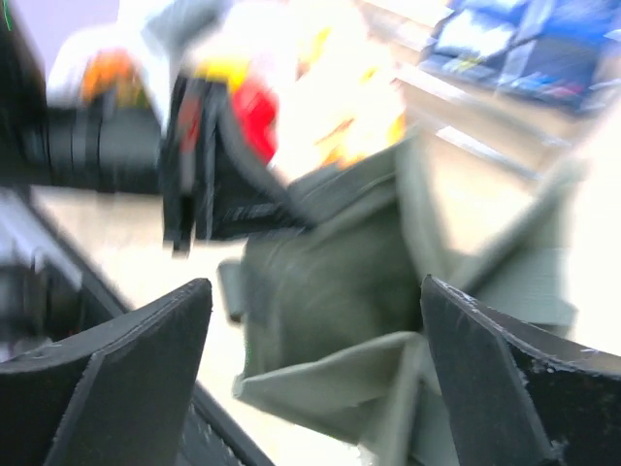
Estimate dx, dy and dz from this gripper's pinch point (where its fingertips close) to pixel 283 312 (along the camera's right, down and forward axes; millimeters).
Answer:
(-25, 38, 142)

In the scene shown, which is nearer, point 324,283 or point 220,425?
point 324,283

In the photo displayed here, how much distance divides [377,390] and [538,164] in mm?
423

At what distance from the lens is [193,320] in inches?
5.09

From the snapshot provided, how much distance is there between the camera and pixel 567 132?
1.685 ft

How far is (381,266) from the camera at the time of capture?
31.1 centimetres

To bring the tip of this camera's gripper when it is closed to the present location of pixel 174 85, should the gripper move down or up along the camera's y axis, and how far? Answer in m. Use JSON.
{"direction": "up", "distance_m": 0.095}

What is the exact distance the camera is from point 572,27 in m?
0.321

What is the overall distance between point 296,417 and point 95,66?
1.927 ft

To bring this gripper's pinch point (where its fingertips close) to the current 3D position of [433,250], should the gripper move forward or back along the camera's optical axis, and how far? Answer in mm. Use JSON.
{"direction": "forward", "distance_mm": 78}

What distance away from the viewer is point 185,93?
0.666ft

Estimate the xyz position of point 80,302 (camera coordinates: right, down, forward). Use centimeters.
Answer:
(-33.6, 8.9, 53.3)

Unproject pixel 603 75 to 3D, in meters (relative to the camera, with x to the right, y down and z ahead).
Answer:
(0.239, -0.137, 0.317)

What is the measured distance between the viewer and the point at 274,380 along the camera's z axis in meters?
0.219

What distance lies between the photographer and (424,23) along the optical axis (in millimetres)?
616

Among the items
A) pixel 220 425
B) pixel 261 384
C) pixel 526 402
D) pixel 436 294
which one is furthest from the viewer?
pixel 220 425

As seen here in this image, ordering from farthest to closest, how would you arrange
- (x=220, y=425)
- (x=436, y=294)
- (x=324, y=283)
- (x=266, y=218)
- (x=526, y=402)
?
(x=220, y=425) > (x=324, y=283) > (x=266, y=218) > (x=436, y=294) > (x=526, y=402)

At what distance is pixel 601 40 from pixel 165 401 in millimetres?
411

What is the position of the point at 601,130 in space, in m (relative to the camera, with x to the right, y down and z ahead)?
(0.381, -0.146, 0.508)

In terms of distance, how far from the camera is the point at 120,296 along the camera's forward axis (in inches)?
21.18

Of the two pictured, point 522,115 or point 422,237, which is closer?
point 422,237

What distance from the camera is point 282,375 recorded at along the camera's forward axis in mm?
218

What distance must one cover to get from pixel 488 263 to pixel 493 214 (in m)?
0.316

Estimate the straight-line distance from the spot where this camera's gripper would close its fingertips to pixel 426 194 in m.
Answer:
0.118

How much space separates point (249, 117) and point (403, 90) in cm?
23.7

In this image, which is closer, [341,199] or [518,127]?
[341,199]

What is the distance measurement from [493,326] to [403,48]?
2.022ft
